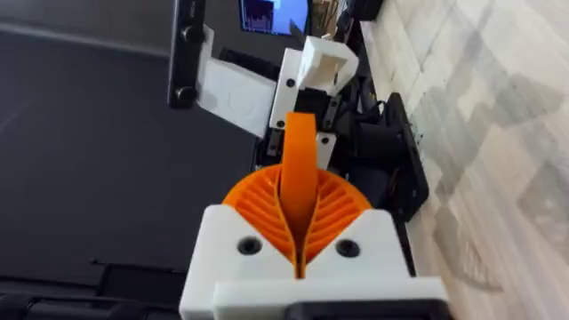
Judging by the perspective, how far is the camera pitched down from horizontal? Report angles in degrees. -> 5°
